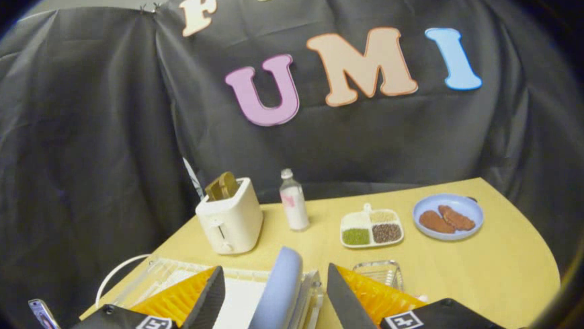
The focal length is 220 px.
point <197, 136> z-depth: 38 inches.
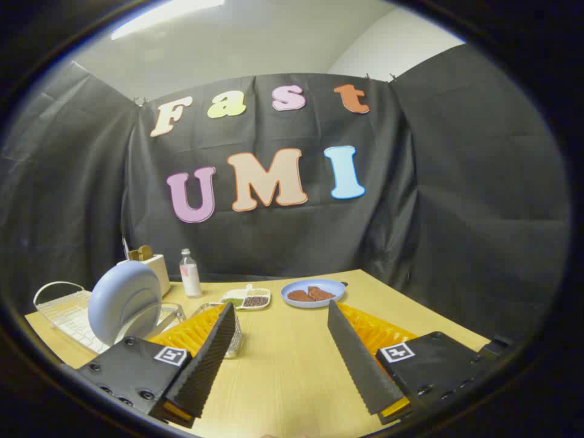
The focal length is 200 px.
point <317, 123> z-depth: 37 inches.
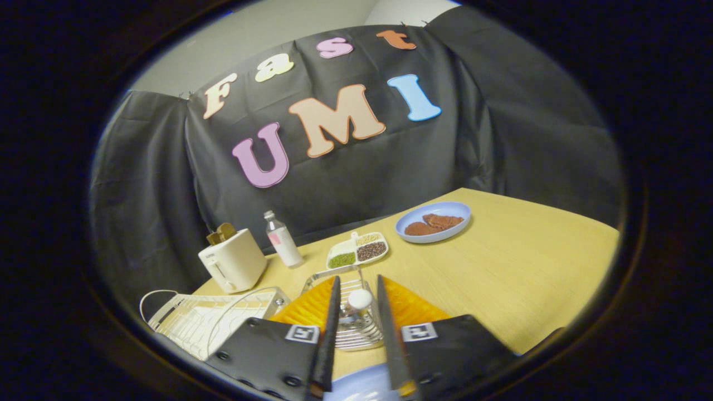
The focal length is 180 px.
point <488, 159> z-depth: 28 inches.
